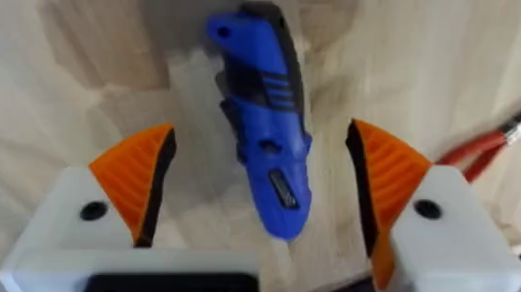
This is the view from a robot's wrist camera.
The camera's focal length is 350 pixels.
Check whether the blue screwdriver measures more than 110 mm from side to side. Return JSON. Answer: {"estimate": false}
